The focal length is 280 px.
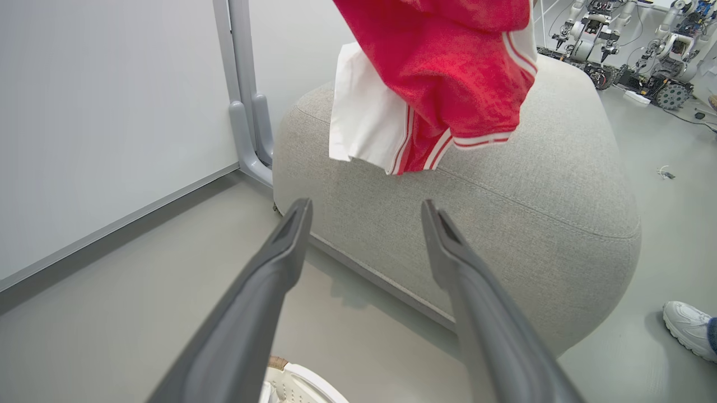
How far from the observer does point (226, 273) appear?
0.540 m

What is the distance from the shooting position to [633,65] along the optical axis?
2.297 meters

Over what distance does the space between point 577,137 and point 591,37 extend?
9.604 feet

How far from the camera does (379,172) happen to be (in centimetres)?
36.8

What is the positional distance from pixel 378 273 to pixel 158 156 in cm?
48.5

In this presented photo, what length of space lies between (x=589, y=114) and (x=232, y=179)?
848mm

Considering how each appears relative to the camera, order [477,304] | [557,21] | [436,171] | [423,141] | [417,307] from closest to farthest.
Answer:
1. [477,304]
2. [423,141]
3. [436,171]
4. [417,307]
5. [557,21]

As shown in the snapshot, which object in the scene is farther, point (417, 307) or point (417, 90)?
point (417, 307)

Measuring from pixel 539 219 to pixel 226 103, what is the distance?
632 millimetres

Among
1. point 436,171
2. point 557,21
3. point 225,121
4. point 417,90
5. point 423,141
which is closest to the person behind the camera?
point 417,90

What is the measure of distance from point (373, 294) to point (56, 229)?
57.3 cm

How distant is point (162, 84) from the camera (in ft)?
1.580

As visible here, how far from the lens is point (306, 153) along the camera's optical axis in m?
0.421

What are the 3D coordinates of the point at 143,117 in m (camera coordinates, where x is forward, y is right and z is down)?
(0.478, -0.389, -0.135)

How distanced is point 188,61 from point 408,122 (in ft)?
1.547

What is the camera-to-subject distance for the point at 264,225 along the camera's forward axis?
0.647m

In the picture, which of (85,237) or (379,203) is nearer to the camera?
(379,203)

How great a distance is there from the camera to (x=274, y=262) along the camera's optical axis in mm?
73

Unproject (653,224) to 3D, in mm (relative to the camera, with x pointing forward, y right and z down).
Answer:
(853, 983, 109)

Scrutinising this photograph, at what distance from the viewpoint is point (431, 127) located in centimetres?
26.8

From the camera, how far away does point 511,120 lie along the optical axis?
240 millimetres

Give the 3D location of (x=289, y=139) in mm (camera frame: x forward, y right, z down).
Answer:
(440, -111, -85)

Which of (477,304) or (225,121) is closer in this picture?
(477,304)
